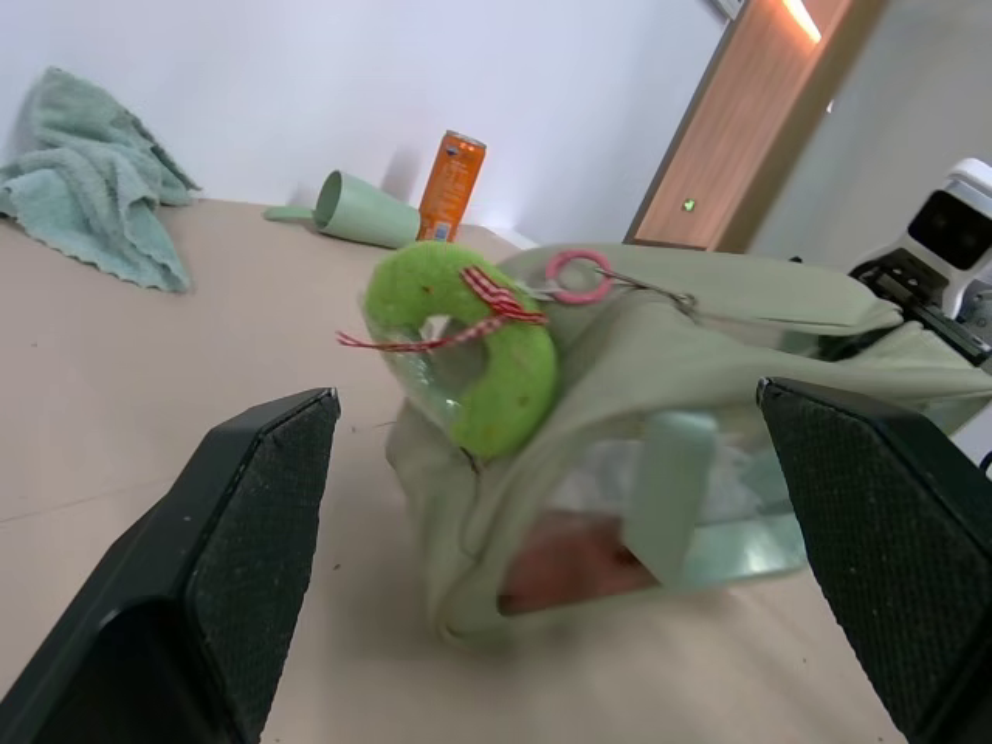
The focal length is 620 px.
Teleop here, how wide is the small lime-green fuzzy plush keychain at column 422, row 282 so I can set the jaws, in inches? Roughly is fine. 2in
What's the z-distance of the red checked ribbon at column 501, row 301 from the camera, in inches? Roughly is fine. 7in
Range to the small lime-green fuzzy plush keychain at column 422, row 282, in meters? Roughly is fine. 0.19m
